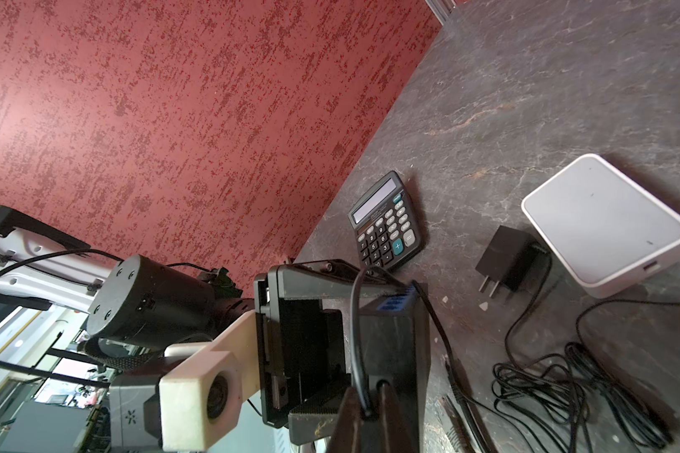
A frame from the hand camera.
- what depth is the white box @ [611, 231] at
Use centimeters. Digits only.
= 20.8
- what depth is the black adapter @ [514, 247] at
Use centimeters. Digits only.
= 25.8
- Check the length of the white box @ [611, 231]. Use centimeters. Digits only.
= 10.4
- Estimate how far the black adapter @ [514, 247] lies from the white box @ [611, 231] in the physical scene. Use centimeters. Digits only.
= 6.9
